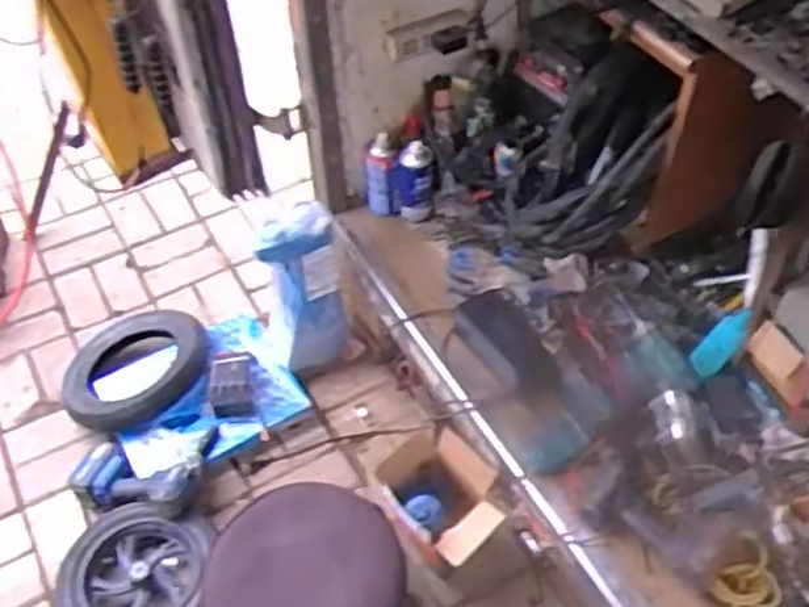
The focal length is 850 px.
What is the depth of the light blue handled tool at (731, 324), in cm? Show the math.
Edge pixels: (768, 233), (696, 374)
Actual size across the line of sight ≈ 25.1 cm
Size in the image = sqrt((768 - 696)^2 + (374 - 233)^2) = 158 px
Distance = focal length * actual size / size in the image = 850 * 25.1 / 158 = 135.0 cm
